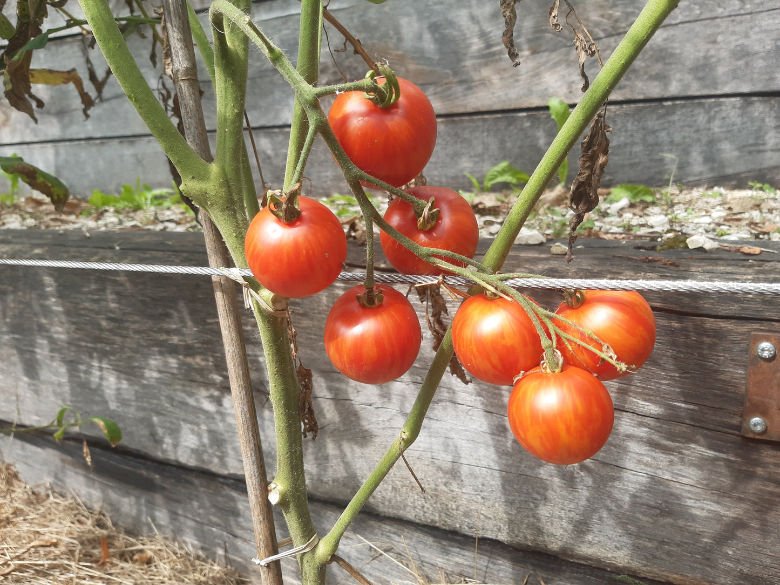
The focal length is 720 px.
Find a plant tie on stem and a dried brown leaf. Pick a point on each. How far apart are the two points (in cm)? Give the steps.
Plant tie on stem: at (251, 292), depth ~ 36.5 cm
Dried brown leaf: at (588, 175), depth ~ 33.0 cm
Offset in the image plane ~ 17.1 cm
Depth offset = 36.5 - 33.0 = 3.5 cm
Straight-line distance = sqrt(offset in the image plane**2 + depth offset**2) = sqrt(17.1**2 + 3.5**2) = 17.5 cm
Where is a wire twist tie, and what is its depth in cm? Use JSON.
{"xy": [289, 552], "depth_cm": 41.0}
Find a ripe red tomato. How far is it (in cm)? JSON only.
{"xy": [386, 133], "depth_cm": 30.2}
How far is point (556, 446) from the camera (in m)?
0.278
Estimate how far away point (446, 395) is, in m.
0.528
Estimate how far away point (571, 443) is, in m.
0.276
